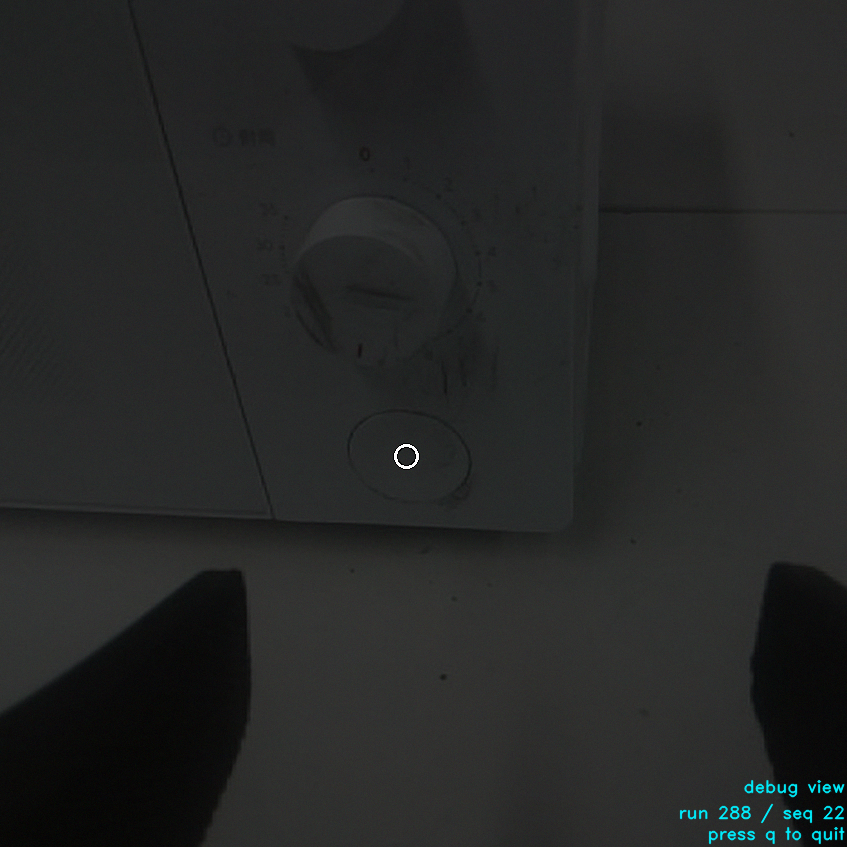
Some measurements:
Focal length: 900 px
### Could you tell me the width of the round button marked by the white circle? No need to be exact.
Probably around 0.04 m.

